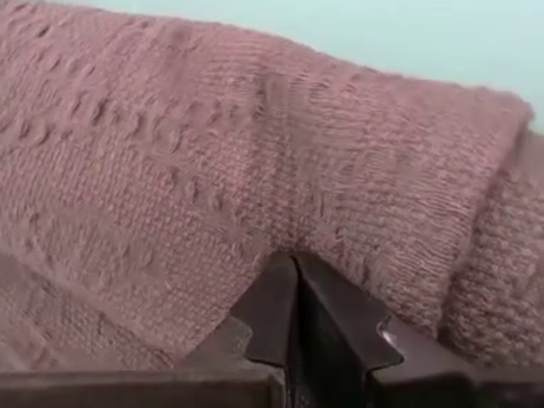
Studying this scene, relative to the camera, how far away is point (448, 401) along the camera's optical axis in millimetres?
40

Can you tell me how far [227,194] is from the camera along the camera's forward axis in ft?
0.335

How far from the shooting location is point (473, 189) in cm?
8.8

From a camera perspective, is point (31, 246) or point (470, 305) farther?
point (31, 246)

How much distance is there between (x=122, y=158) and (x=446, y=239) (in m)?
0.077

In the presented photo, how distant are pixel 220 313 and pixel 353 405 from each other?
0.148 ft

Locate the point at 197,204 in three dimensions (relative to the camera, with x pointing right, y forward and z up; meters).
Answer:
(-0.017, 0.105, 0.000)

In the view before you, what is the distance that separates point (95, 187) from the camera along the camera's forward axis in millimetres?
114

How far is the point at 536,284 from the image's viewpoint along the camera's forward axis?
0.085 m

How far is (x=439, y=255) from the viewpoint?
86 millimetres

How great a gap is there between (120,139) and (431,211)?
75mm

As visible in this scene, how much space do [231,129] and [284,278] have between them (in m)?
0.037

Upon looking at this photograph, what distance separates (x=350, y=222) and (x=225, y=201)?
1.11 inches

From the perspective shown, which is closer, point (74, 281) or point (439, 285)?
point (439, 285)

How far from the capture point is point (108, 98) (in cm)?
11.4

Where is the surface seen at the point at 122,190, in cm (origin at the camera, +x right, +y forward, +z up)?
(-3.7, 11.1, 0.3)

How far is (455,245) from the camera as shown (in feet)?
0.281

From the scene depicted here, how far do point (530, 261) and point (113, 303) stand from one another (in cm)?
9.5

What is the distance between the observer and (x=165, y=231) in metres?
0.108

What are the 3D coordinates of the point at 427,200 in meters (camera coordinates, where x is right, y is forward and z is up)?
(0.030, 0.089, 0.001)
